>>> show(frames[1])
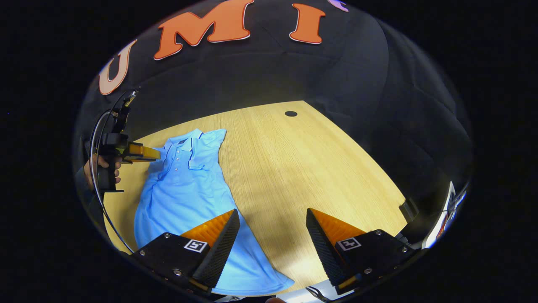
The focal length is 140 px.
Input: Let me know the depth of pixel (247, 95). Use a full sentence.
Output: In camera coordinates, pixel (247, 95) has a depth of 51.0 cm.
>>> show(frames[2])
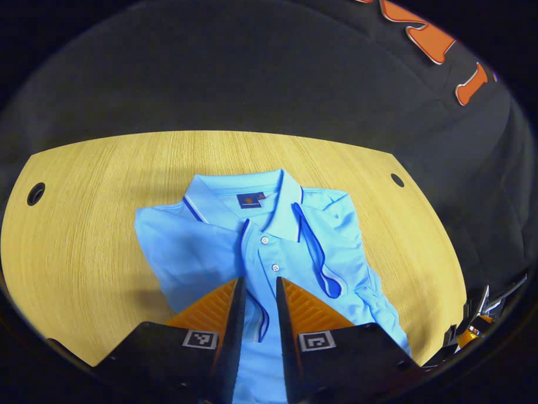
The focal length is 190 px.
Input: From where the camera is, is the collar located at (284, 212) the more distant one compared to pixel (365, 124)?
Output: nope
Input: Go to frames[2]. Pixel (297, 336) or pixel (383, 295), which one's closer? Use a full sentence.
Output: Of pixel (383, 295) and pixel (297, 336), nearest the camera position is pixel (297, 336).
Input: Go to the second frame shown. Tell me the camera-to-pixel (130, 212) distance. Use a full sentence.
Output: The estimated depth of pixel (130, 212) from the camera is 19.1 cm.
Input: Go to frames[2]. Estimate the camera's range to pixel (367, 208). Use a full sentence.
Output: The camera is separated from pixel (367, 208) by 32.8 cm.
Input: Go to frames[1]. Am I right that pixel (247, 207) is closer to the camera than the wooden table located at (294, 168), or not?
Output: yep
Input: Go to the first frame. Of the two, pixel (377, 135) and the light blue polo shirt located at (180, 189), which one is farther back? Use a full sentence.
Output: Seen from the camera, of pixel (377, 135) and the light blue polo shirt located at (180, 189) the further one is pixel (377, 135).
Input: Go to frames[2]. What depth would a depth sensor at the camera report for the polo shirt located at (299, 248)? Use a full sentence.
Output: From where the picture was taken, the polo shirt located at (299, 248) is about 22.6 cm away.
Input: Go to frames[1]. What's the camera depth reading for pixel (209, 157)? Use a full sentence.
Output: Pixel (209, 157) appears at a camera distance of 34.4 cm.
